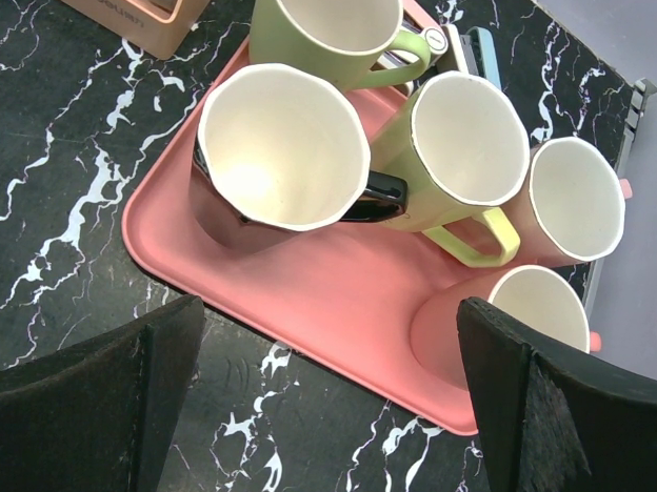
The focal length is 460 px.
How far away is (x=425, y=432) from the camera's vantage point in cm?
33.9

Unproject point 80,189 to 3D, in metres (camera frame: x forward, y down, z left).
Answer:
(0.289, -0.035, 0.153)

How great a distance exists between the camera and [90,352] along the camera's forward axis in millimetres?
94

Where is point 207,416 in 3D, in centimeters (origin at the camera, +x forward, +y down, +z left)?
(28.9, 10.8, 7.5)

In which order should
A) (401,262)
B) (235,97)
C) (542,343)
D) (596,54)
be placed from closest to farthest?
(542,343) < (235,97) < (401,262) < (596,54)

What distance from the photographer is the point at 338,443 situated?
1.031 ft

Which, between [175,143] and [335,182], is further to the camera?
[175,143]

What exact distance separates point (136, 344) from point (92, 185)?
0.730ft

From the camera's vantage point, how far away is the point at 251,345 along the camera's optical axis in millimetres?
306

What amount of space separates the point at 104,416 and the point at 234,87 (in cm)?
16.4

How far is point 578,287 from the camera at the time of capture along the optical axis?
42.2 centimetres

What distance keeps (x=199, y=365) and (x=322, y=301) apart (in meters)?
0.092

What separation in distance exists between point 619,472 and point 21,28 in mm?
370

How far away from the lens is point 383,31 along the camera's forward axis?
0.899 ft

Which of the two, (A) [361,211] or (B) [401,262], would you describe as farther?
(B) [401,262]

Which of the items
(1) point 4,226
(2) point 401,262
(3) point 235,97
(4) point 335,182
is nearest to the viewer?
(3) point 235,97

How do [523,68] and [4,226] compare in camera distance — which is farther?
[523,68]

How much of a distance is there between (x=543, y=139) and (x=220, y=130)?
34.1 cm

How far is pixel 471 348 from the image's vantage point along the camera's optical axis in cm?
13.0

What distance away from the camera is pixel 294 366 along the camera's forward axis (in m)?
0.314

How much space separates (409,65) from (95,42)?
209mm

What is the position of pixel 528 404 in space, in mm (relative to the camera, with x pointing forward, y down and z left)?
(90, 32, -41)

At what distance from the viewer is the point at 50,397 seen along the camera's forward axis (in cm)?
7.5
